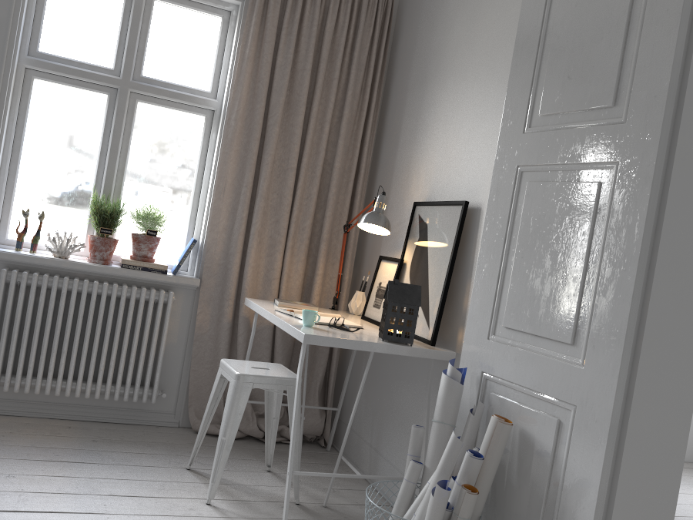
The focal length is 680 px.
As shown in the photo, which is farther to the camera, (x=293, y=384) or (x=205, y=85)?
(x=205, y=85)

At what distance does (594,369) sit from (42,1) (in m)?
3.16

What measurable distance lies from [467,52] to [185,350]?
6.99 ft

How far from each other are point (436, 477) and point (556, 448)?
0.37 metres

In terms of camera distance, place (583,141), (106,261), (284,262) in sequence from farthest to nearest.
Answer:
(284,262) > (106,261) > (583,141)

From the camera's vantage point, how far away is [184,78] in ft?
12.3

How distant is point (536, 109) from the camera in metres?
2.32

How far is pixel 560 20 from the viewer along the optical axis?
2.27 m

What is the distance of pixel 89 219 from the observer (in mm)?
3611

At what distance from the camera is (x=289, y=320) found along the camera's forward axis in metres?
2.84

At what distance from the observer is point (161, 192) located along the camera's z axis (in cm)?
375

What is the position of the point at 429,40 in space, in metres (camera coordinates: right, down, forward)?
(0.43, -1.14, 3.53)

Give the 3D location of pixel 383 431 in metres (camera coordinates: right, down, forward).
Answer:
(0.18, 0.83, 3.33)

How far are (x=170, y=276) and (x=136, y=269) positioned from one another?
18 centimetres

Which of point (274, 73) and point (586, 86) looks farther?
point (274, 73)

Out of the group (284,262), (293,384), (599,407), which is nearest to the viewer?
(599,407)

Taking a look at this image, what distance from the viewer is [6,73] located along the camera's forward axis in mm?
3326

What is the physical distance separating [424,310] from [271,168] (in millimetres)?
1252

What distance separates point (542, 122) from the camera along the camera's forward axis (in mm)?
2289

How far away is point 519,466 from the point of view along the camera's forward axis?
7.07 ft

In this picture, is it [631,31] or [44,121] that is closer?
[631,31]

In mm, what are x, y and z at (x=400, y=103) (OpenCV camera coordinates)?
(295, -863, 3768)

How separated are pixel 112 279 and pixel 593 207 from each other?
2.51m
